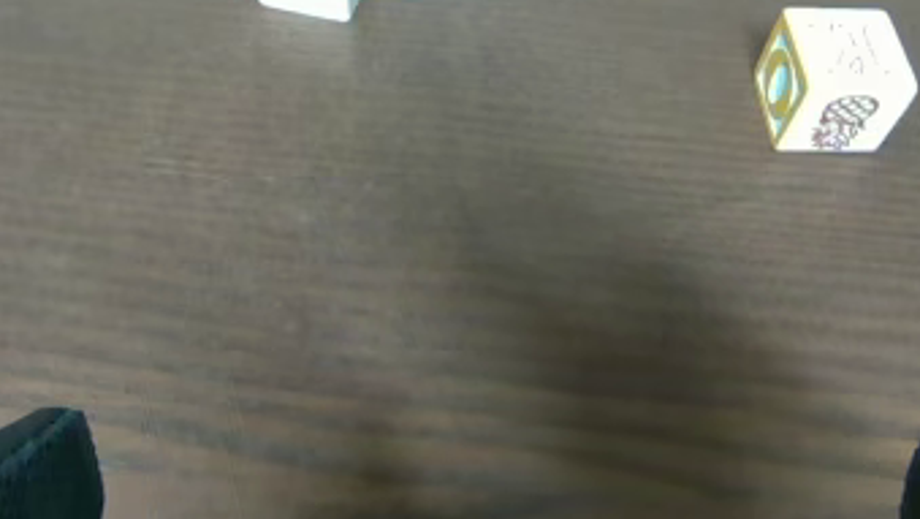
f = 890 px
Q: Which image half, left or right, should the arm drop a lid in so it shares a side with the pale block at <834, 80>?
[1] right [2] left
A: 1
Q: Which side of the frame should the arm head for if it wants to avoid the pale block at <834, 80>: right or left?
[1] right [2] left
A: 2
